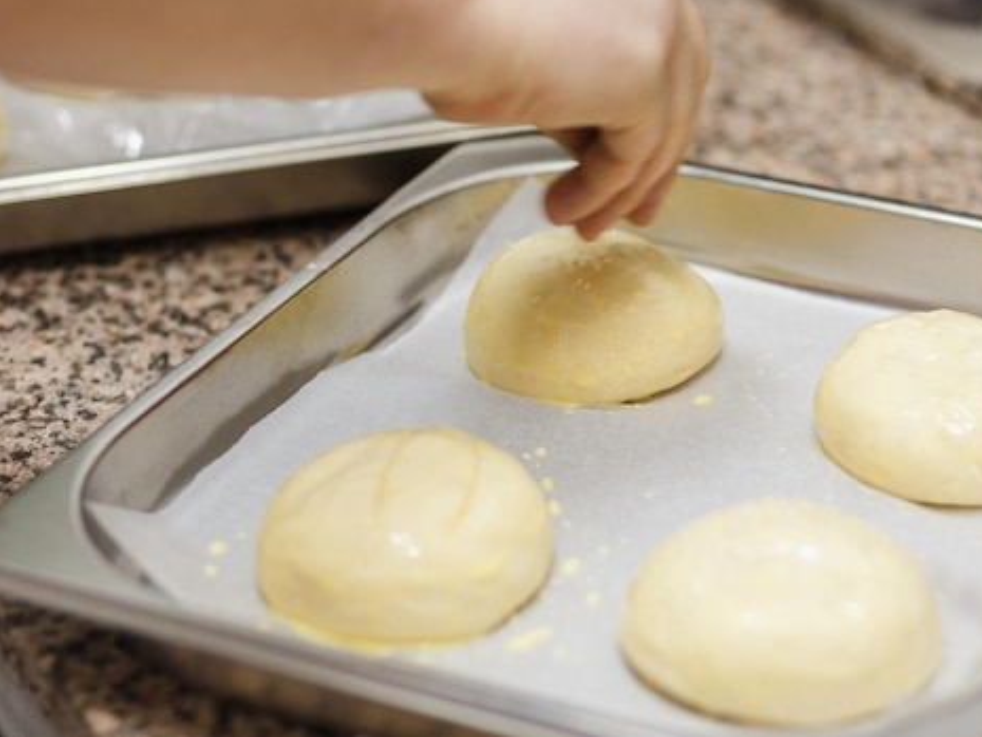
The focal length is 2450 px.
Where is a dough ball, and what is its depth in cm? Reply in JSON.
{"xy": [782, 617], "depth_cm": 77.5}
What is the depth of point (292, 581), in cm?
81.2
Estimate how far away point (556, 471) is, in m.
0.903
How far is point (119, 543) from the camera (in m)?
0.822
